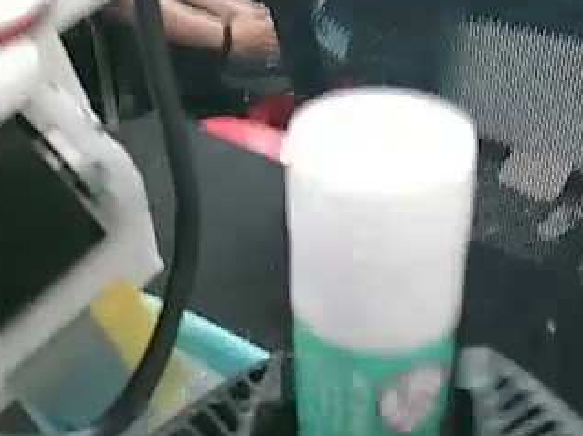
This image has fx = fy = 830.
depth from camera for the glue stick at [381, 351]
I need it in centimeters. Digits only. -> 10.2
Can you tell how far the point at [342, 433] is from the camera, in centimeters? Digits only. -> 11.2
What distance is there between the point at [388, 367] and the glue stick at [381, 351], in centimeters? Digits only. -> 0.3
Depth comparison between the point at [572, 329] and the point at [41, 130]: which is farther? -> point at [572, 329]
